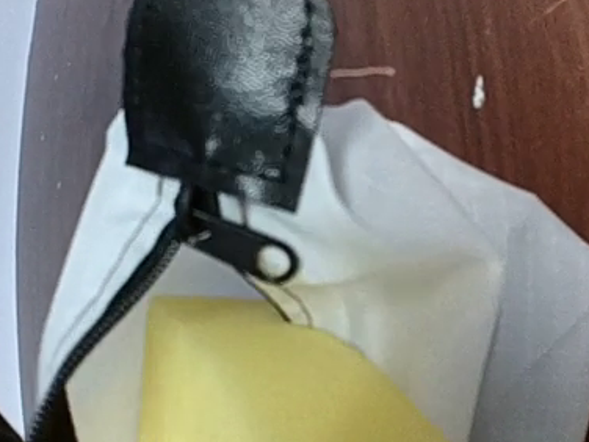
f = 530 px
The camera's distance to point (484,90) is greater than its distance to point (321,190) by 0.05 metres.
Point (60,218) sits 0.39 metres from the camera.
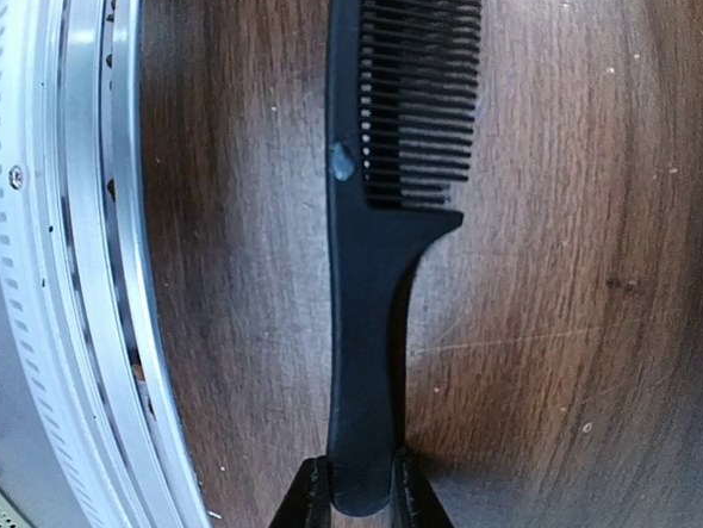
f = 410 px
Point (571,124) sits 0.06 metres from the camera.
